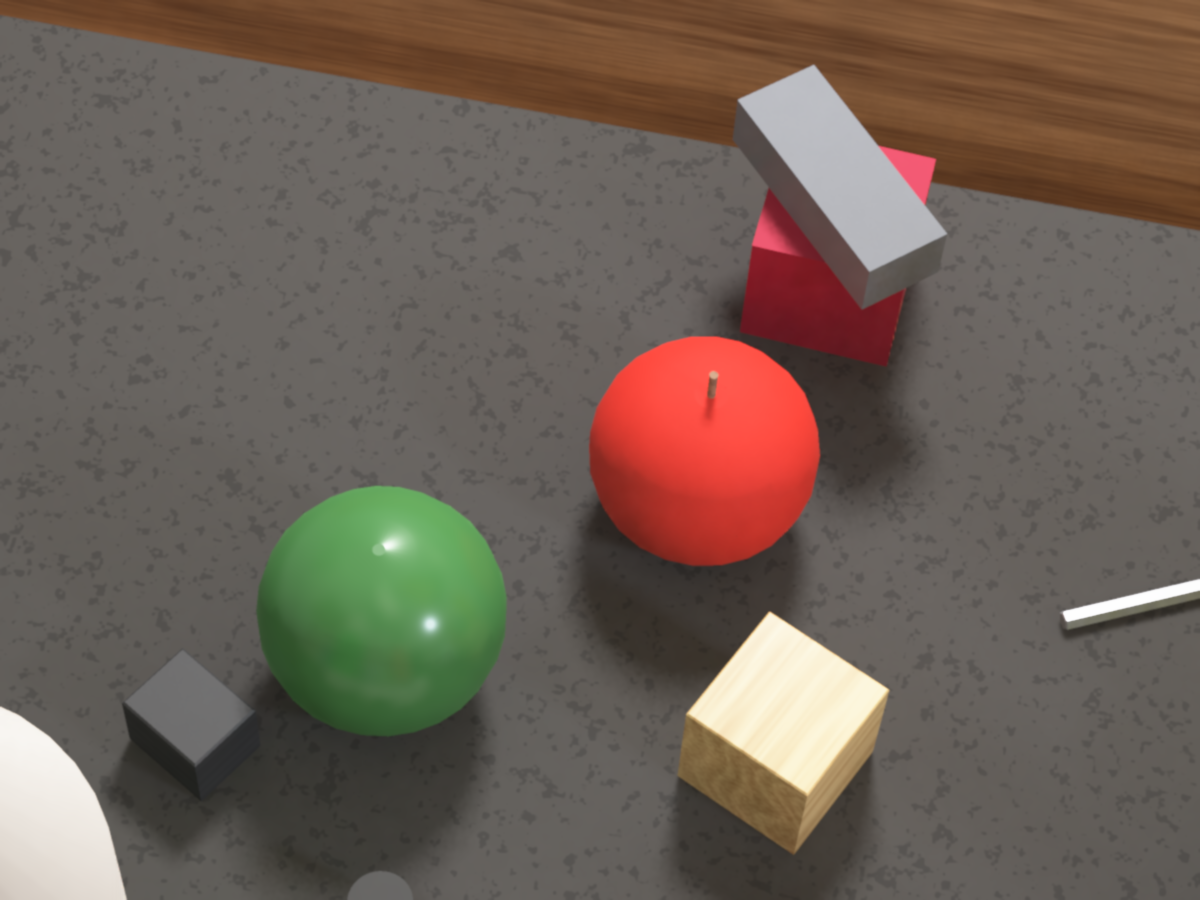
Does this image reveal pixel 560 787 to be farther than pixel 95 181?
No

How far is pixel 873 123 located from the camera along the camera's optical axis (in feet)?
3.853

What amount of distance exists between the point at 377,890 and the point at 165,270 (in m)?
0.225

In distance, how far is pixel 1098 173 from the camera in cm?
117.3

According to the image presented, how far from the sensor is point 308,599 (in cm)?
78.7

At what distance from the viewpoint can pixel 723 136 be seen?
1200 millimetres

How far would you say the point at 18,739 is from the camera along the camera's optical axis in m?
0.559

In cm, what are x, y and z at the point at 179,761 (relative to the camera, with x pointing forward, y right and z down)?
(81.0, -11.4, 8.5)

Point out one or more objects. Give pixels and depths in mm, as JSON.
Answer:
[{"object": "cube", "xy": [781, 732], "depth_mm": 796}]

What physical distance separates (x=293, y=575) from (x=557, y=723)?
0.310 feet

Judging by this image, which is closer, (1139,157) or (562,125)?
(562,125)

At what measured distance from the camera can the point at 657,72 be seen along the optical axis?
1174 mm

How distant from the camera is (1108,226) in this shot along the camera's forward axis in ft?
3.069

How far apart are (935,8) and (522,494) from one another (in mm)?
328

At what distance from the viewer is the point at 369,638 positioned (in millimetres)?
782

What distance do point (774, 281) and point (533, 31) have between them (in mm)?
316

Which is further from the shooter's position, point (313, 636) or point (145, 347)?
point (145, 347)

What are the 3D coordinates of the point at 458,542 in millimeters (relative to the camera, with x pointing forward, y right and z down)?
(798, -38, 25)
